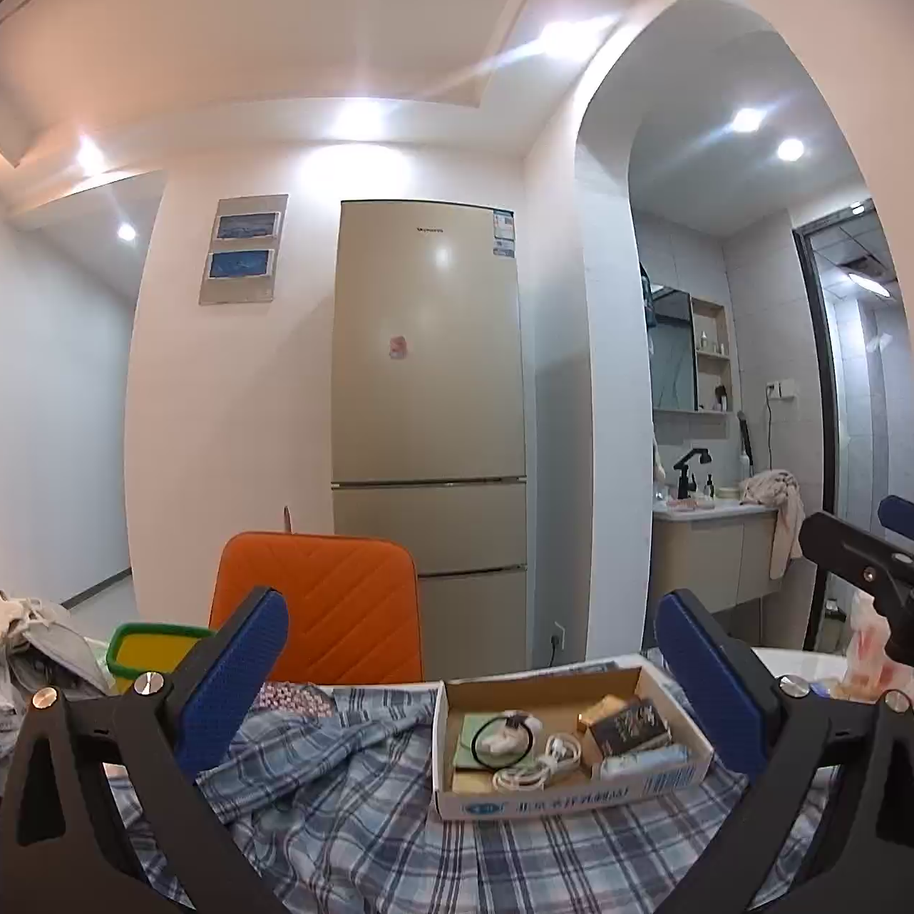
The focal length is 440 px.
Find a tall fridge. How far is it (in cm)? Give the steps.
Position in the image: (428, 433)
Edge pixels: (332, 440), (524, 438)
Span in the image = √((524 - 332)² + (440 - 438)²) = 192 px
Physical span ≈ 50.7 cm
Distance = focal length × physical span / span in the image = 440 × 50.7 / 192 = 116.2 cm
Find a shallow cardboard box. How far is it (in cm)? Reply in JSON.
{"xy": [551, 696], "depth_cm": 44.5}
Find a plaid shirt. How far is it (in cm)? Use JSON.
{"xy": [326, 805], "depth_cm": 26.9}
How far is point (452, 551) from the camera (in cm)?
113.6
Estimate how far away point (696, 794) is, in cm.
26.1
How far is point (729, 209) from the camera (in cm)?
172.6
